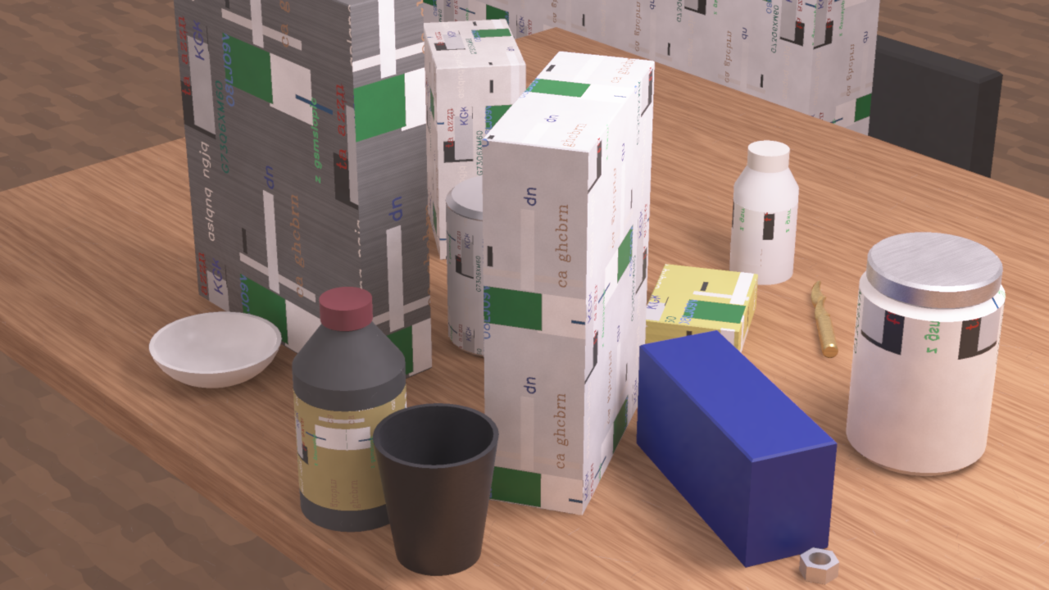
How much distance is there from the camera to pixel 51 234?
4.833ft

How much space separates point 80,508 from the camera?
232.1 cm

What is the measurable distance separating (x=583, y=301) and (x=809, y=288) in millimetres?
379

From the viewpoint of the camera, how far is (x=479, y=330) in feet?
4.199

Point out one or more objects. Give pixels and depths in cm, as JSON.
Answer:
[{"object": "jar", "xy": [925, 353], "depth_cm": 111.6}, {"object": "bowl", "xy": [215, 348], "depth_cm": 129.5}]

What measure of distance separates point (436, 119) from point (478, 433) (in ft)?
1.237

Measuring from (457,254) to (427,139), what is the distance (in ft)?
0.751

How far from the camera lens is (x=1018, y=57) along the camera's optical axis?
3.793m

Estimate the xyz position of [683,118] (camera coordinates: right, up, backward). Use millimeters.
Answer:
(143, 159, -1696)

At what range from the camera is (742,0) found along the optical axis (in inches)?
87.48

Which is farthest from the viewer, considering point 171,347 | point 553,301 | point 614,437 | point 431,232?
point 431,232

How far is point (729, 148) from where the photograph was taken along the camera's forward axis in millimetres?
1632

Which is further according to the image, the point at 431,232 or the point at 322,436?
the point at 431,232

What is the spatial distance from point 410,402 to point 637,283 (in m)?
0.175

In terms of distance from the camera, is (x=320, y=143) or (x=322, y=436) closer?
(x=322, y=436)

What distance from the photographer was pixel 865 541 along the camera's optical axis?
1096 mm

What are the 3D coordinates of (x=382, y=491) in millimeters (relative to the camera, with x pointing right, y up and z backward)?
(-83, -114, -1099)

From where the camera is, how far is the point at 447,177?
1.403 m
